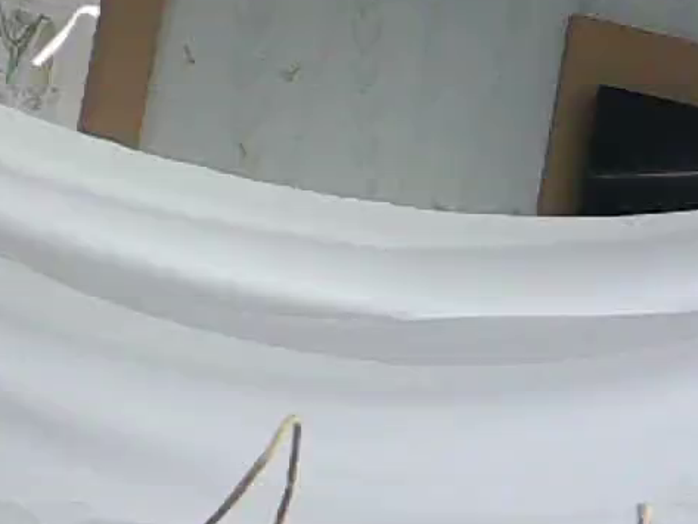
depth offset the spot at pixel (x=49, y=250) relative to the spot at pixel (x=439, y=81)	-2.13 metres
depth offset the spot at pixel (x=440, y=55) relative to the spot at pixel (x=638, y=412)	1.98 metres
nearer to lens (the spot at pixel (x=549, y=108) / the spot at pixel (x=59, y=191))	The spot at pixel (x=59, y=191)
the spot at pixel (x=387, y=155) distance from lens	3.38 metres
